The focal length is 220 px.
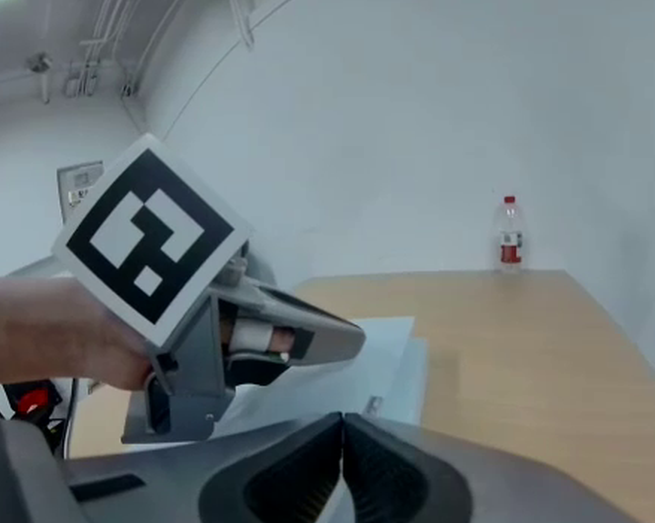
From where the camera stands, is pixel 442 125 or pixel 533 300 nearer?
pixel 533 300

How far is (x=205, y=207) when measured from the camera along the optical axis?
0.092 m

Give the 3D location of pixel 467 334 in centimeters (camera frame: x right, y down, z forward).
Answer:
(24.0, 11.9, 32.8)

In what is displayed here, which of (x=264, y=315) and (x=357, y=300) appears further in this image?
(x=357, y=300)

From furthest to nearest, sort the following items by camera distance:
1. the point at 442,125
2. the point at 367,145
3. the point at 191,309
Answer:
the point at 367,145
the point at 442,125
the point at 191,309

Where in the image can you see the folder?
(387, 353)

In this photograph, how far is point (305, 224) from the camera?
101.3 centimetres

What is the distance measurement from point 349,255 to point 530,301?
0.655 metres

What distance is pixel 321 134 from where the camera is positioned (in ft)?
2.818

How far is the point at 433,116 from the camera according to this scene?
2.037 feet

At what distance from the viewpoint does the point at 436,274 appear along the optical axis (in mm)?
691

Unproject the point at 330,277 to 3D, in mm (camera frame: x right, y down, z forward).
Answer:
(12, 70, 964)

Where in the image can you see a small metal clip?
[373,407]

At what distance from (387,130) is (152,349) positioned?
0.843 m

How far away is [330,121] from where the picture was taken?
0.825 metres

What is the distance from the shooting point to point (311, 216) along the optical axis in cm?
98.4

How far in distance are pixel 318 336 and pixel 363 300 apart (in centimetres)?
48.7

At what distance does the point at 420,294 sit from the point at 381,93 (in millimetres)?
684

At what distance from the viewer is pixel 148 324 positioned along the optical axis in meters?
0.082
